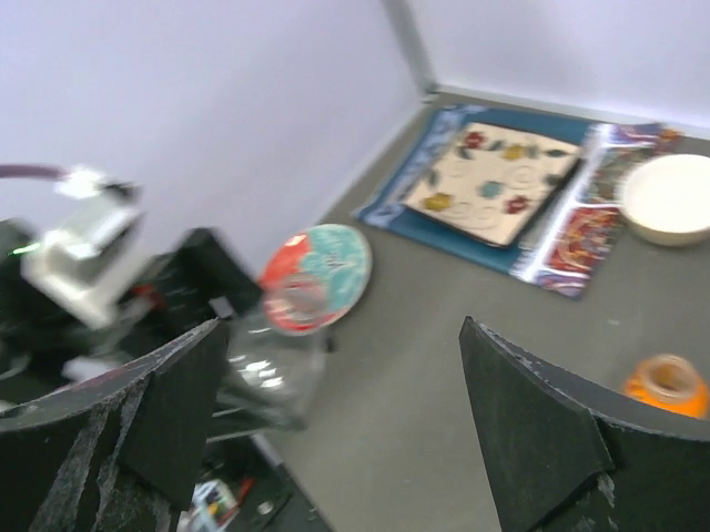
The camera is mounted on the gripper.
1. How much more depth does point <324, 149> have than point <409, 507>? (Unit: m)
0.365 meters
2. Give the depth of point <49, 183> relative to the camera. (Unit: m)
0.600 meters
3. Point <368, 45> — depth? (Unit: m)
0.830 meters
